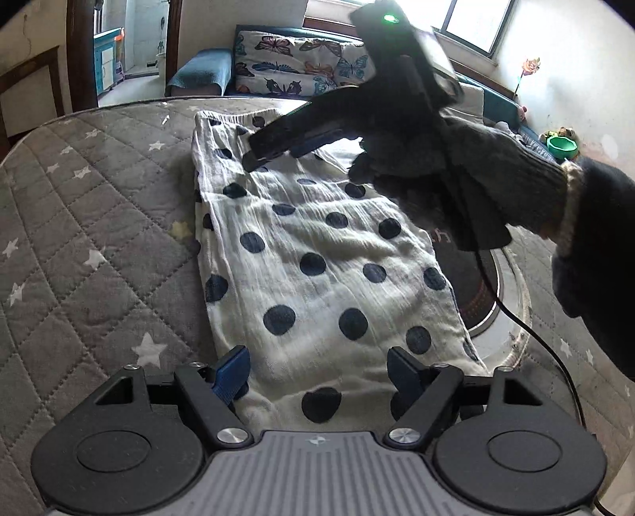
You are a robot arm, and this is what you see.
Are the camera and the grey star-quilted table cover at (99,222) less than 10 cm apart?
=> no
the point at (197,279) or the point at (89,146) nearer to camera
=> the point at (197,279)
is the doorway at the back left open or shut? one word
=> Open
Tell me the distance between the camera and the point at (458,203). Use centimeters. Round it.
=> 17 cm
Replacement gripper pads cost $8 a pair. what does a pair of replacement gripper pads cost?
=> $8 a pair
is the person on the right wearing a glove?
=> Yes, there's a grey knit glove on that hand.
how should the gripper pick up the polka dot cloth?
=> Pinch it gently by an edge and lift slowly so it doesn't snag or bunch up.
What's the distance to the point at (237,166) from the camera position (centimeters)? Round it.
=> 26 cm
